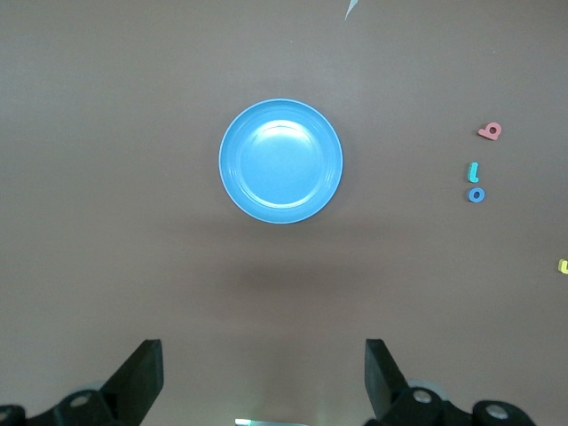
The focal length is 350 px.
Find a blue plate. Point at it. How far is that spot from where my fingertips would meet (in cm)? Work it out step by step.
Where the fingertips would meet: at (265, 346), depth ~ 16.4 cm
Blue plate: at (280, 157), depth ~ 56.3 cm
Forward = object depth - fingertip depth = 56.3 - 16.4 = 39.9 cm
Right of the fingertips ~ 0.1 cm
Down from the fingertips ~ -15.9 cm
Total distance = sqrt(forward**2 + right**2 + down**2) = sqrt(39.9**2 + 0.1**2 + (-15.9)**2) = 43.0 cm
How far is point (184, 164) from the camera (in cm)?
57.8
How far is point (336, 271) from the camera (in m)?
0.601
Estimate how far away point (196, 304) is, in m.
0.623
